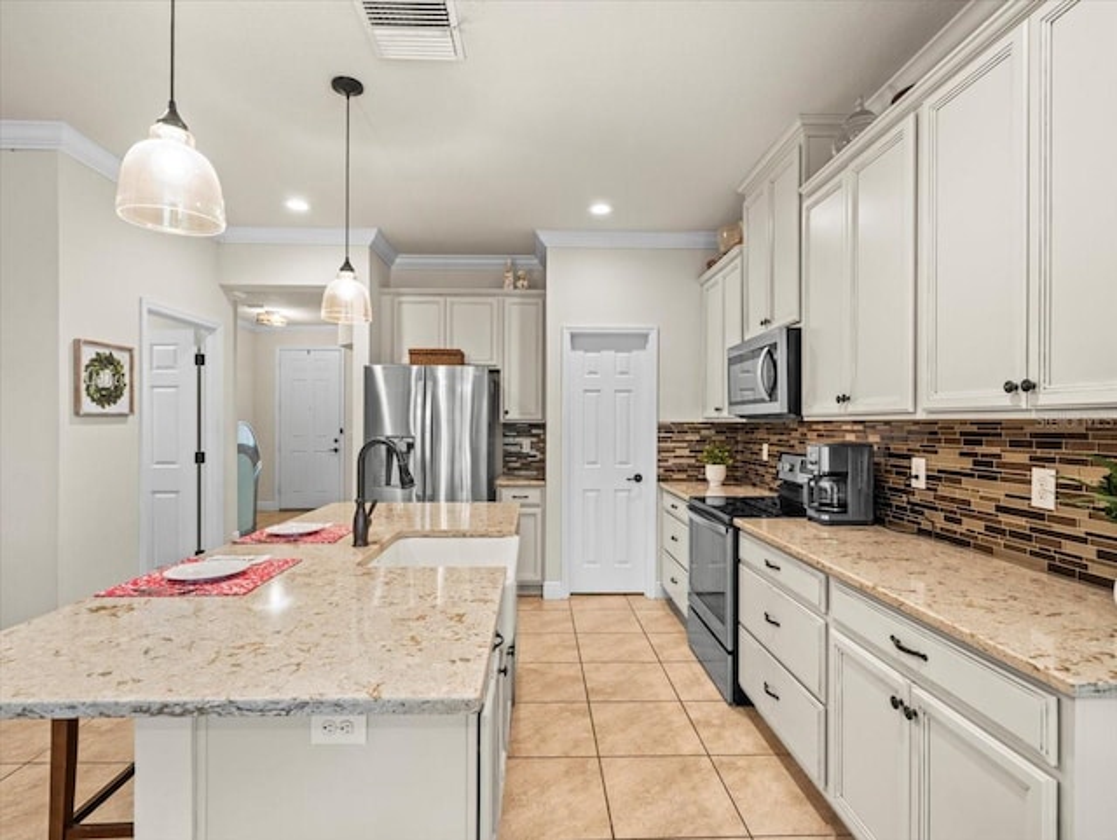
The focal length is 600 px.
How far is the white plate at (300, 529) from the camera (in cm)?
223.4
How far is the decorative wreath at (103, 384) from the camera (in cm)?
319.5
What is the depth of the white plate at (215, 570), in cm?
162.1
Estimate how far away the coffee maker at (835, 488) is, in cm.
246.9
